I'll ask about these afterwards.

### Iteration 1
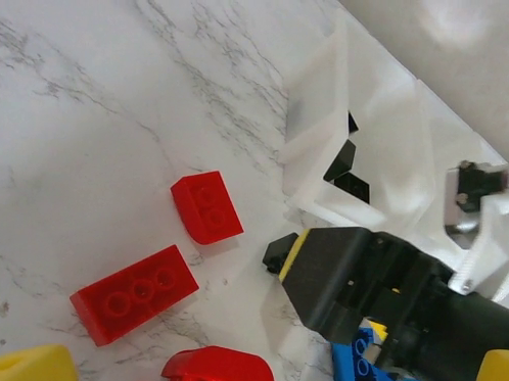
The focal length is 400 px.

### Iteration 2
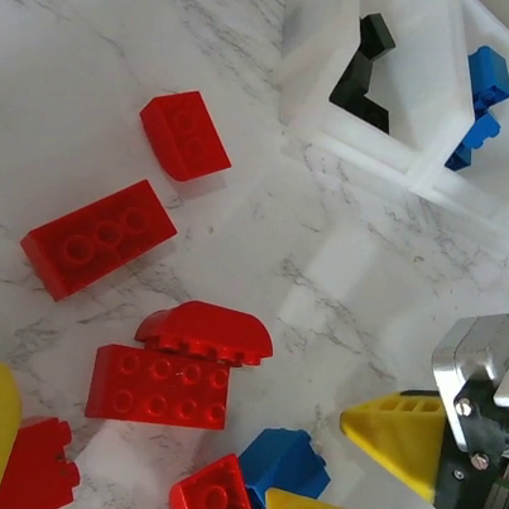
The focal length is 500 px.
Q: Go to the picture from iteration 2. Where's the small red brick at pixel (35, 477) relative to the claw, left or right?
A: left
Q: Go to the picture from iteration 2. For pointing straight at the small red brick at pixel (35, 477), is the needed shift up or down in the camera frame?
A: down
